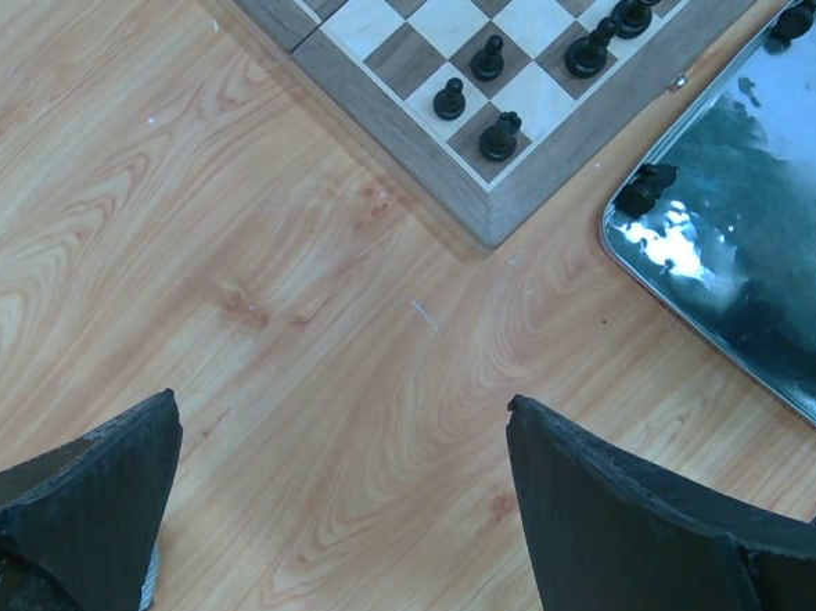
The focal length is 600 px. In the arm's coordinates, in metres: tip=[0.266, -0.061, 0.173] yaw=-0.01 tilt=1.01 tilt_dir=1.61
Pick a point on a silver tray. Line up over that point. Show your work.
Silver tray: at (772, 245)
Where the gripper would land: (369, 408)
Error right in the picture ≈ 0.207 m
Error up in the picture ≈ 0.085 m
Picture right, in the arm's axes = (cos(yaw), sin(yaw)) = (cos(-0.01), sin(-0.01)) = (1.000, -0.010)
Picture up, in the arm's axes = (-sin(yaw), cos(yaw)) = (0.010, 1.000)
Move = error right * picture right + error up * picture up = 0.207 * (1.000, -0.010) + 0.085 * (0.010, 1.000) = (0.208, 0.083) m
Goal = tip + move = (0.266, -0.061) + (0.208, 0.083) = (0.474, 0.022) m
Distance to move = sqrt(0.208^2 + 0.083^2) = 0.224 m
Lined up to begin with (within 0.02 m)? 0.224 >= 0.02, so no
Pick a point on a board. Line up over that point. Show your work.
Board: at (380, 51)
Where the gripper would land: (369, 408)
Error right in the picture ≈ 0.005 m
Error up in the picture ≈ 0.179 m
Picture right, in the arm's axes = (cos(yaw), sin(yaw)) = (cos(-0.01), sin(-0.01)) = (1.000, -0.010)
Picture up, in the arm's axes = (-sin(yaw), cos(yaw)) = (0.010, 1.000)
Move = error right * picture right + error up * picture up = 0.005 * (1.000, -0.010) + 0.179 * (0.010, 1.000) = (0.007, 0.179) m
Goal = tip + move = (0.266, -0.061) + (0.007, 0.179) = (0.273, 0.118) m
Distance to move = sqrt(0.007^2 + 0.179^2) = 0.179 m
Lined up to begin with (within 0.02 m)? 0.179 >= 0.02, so no
